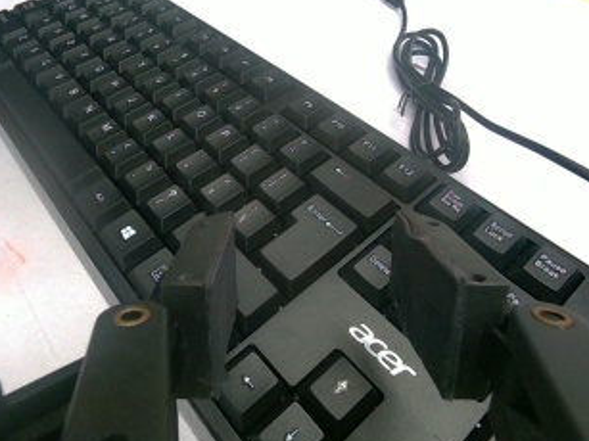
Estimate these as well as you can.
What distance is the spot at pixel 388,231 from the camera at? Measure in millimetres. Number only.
154
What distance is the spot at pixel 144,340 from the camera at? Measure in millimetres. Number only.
63
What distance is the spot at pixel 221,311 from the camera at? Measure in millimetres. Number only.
83
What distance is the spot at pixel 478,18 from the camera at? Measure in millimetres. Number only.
295
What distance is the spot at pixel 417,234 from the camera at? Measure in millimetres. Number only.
90
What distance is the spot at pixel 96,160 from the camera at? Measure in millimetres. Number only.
184
